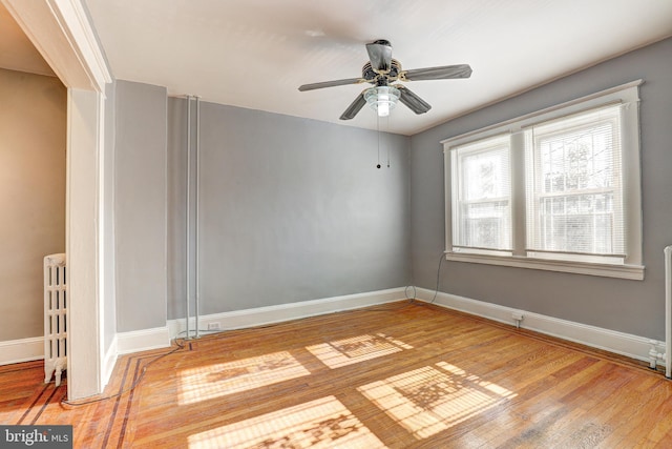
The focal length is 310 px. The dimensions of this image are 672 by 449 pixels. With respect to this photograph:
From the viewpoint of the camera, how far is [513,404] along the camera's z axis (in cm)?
203

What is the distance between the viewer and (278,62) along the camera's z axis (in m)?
2.71

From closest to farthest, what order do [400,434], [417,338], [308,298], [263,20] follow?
[400,434], [263,20], [417,338], [308,298]

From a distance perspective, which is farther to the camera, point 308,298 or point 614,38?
point 308,298

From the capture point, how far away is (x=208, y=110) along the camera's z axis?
348 centimetres

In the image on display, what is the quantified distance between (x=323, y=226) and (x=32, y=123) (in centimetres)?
307

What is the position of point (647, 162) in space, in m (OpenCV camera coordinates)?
(2.59, -0.51, 2.57)

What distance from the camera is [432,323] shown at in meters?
3.69

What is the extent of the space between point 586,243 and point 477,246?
4.01 ft

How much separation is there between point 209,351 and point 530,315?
336cm

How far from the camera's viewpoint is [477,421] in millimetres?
1870

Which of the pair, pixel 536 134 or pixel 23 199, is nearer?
pixel 23 199

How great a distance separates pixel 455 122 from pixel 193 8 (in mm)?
3384

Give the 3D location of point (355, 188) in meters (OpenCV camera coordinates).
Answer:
(0.28, -0.52, 4.50)

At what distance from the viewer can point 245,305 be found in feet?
12.0

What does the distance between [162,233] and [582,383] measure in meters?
3.76

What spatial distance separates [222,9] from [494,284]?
385cm

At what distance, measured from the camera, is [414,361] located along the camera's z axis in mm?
2697

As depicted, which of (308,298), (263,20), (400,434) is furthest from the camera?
(308,298)

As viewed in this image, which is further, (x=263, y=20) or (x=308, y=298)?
(x=308, y=298)

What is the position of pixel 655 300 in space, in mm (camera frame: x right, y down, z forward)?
(2625, 621, 2539)

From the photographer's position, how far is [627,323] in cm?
269

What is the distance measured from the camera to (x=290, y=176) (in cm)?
397
